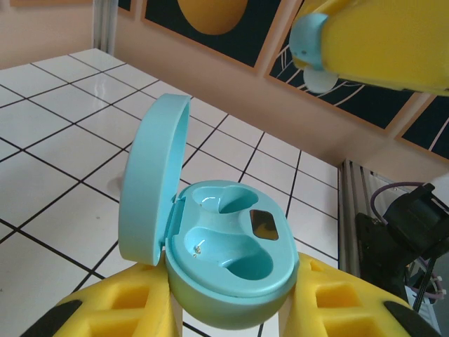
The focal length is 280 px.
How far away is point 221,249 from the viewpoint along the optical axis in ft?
0.269

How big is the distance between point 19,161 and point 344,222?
54.5 centimetres

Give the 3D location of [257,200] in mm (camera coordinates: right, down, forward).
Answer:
(13, 11, 101)

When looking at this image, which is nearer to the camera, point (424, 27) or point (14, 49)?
point (424, 27)

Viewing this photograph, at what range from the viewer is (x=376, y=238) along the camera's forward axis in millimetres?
451

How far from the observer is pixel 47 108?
1.596 feet

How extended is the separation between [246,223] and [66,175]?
38.1 centimetres

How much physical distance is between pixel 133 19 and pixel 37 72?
0.945 ft

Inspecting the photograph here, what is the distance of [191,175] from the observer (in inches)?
18.86

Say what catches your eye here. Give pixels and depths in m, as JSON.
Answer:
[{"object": "light-blue charging case", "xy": [232, 246], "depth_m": 0.082}, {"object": "earbud", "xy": [312, 49], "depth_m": 0.087}]

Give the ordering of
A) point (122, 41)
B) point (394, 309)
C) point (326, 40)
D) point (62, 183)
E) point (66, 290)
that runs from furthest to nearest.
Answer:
point (122, 41), point (62, 183), point (66, 290), point (326, 40), point (394, 309)

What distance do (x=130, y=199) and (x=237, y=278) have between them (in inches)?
1.33

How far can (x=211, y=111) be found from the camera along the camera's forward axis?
677 millimetres

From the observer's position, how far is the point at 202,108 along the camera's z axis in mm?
674

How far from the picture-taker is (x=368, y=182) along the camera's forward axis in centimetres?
67.5

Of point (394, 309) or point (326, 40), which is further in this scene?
point (326, 40)

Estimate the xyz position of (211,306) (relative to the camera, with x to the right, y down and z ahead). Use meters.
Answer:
(-0.003, 0.034, 0.070)

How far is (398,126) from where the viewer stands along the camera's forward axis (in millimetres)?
648
